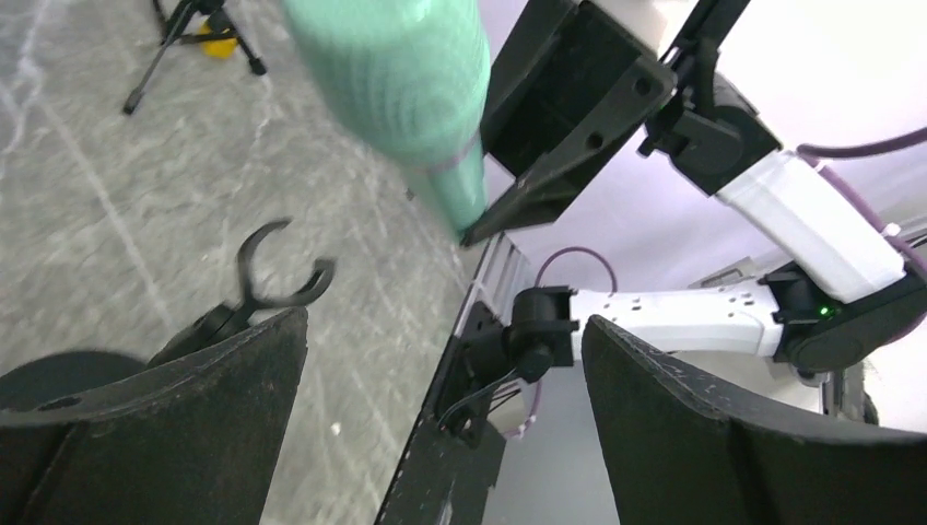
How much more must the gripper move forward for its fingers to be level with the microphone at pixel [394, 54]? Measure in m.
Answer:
Looks like 0.009 meters.
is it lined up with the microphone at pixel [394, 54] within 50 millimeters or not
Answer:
No.
